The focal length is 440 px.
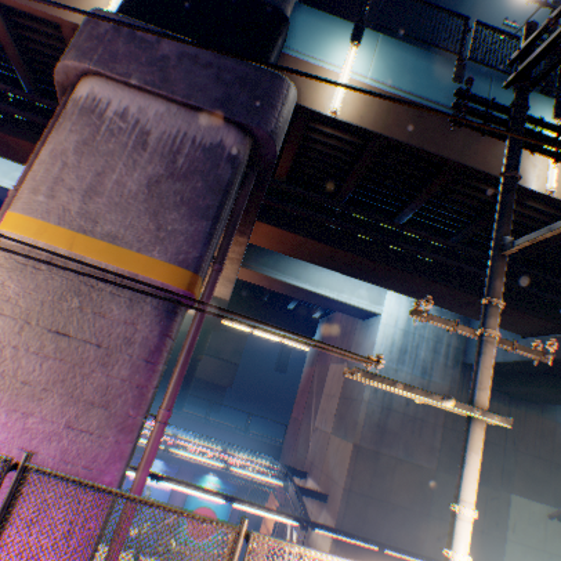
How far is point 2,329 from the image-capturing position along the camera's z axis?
661 centimetres

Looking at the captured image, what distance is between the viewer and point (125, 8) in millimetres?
7978

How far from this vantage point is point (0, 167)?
53.8ft

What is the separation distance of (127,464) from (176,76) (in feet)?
21.8

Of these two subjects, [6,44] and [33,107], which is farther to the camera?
[33,107]

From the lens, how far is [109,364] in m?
6.76

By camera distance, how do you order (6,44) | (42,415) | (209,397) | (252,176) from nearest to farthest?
(42,415) → (252,176) → (6,44) → (209,397)

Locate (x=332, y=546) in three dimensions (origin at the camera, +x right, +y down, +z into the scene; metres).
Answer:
(1.73, 8.82, 15.79)

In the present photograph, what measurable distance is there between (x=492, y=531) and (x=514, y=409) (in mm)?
4335

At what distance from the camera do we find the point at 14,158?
1290cm

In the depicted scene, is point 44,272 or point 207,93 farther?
point 207,93

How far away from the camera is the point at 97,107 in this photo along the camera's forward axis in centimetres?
746

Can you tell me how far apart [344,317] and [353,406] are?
613 centimetres

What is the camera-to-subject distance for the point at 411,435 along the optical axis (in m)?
16.9

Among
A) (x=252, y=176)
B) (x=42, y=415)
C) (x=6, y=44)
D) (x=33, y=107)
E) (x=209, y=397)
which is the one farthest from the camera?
(x=209, y=397)

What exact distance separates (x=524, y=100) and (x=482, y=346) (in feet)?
11.9

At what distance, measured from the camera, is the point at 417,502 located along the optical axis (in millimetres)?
16528

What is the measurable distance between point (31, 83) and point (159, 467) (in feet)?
71.6

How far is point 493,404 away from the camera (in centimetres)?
1772

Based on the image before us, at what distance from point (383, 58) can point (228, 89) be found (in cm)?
396

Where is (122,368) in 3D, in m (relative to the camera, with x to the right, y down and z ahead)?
(-2.38, 1.28, 6.78)

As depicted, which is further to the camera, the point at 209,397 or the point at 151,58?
the point at 209,397

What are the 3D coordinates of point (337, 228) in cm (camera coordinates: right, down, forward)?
(160, -150, 1229)
